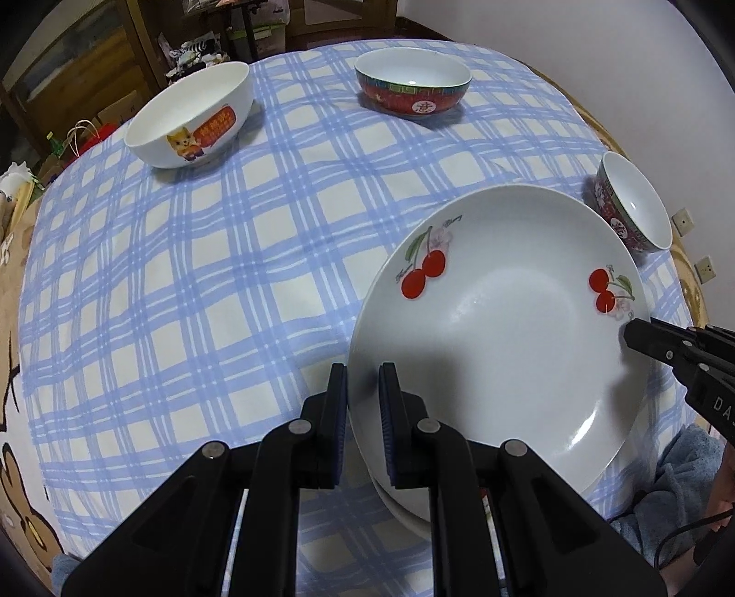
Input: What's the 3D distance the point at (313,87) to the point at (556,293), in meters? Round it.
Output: 0.30 meters
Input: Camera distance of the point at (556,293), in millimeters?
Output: 141 millimeters
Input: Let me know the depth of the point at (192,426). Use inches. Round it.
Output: 6 inches
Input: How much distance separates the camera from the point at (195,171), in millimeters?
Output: 207 millimeters
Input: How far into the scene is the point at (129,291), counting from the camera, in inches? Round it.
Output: 7 inches
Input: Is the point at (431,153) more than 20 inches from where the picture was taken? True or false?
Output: false
